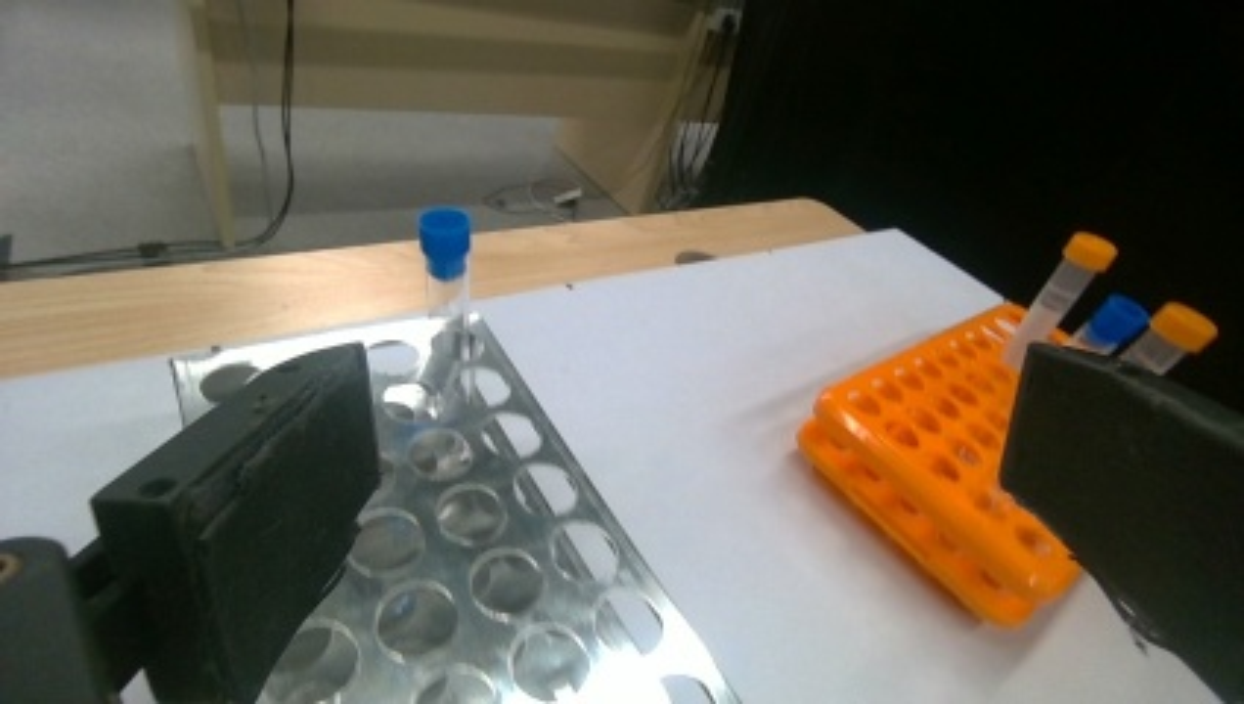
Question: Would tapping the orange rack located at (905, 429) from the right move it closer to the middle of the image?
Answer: yes

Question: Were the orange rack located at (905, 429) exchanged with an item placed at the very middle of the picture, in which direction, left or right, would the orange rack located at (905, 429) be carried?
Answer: left

